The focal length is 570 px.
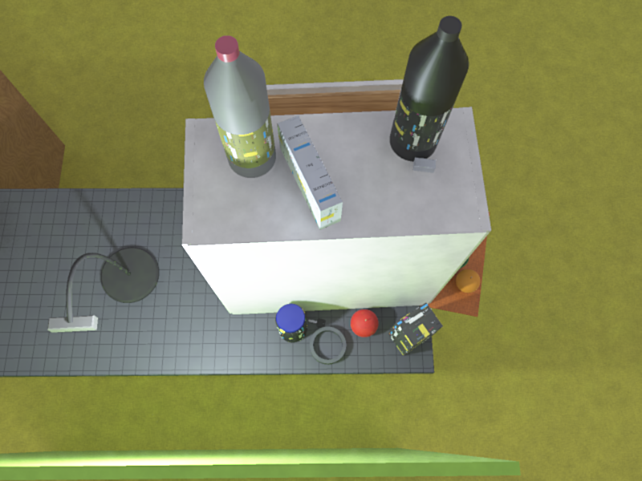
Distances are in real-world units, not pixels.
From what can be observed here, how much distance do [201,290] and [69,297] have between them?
44.1 centimetres

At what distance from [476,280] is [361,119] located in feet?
2.090

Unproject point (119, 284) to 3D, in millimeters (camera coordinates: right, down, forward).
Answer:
(-536, 117, 1532)

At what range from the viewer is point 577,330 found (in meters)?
2.374

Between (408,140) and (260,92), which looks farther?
(408,140)

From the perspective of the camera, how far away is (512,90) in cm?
274.9

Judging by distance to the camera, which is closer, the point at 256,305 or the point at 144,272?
the point at 256,305

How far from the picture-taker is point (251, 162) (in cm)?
97.0

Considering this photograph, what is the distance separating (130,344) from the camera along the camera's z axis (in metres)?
1.498

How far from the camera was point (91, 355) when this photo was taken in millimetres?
1488

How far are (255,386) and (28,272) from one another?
103.3 centimetres

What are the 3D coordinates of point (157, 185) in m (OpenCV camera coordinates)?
(-0.732, -0.246, 2.575)

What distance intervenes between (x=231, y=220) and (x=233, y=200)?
0.119 ft

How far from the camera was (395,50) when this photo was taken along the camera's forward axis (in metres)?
2.821

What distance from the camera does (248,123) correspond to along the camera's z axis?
2.808 feet

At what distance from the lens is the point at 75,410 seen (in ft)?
7.404

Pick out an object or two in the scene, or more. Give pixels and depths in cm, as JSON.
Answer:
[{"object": "box", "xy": [415, 329], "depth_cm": 135.4}, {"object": "jar", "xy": [291, 322], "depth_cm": 137.0}, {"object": "block", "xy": [424, 165], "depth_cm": 101.7}]

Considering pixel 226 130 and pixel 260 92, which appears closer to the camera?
pixel 260 92
